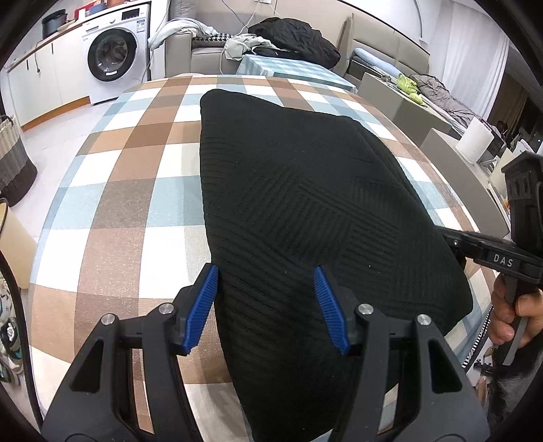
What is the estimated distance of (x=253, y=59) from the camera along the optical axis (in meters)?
1.12

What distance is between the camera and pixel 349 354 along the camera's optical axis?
0.06 meters

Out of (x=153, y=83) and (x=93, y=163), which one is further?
(x=153, y=83)

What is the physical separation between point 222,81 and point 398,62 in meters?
2.99

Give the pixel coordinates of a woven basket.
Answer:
(13, 163)

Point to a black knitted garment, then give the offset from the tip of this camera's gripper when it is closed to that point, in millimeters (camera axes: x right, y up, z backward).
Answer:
(299, 190), offset (30, 58, -60)

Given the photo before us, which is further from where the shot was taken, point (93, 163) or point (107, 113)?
point (107, 113)

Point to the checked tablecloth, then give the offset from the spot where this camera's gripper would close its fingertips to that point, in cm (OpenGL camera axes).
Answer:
(135,169), offset (-16.7, 9.3, -9.6)

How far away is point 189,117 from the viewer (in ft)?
1.05

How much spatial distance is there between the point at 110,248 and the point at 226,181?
133 millimetres

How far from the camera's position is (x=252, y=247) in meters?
0.15

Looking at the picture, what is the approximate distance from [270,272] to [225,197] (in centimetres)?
7.1

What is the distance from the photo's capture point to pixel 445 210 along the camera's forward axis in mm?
296

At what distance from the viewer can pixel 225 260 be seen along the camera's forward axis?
13.7 cm

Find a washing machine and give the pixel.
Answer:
(115, 57)

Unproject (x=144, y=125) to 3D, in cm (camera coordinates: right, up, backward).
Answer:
(-20.9, 15.3, -28.9)

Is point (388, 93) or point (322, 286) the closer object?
point (322, 286)

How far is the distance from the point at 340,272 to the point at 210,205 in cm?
11.6

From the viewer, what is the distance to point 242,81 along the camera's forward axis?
0.48 metres

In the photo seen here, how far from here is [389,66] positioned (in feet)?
5.34

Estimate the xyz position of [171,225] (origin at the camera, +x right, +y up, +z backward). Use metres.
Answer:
(-0.093, -0.009, -0.190)
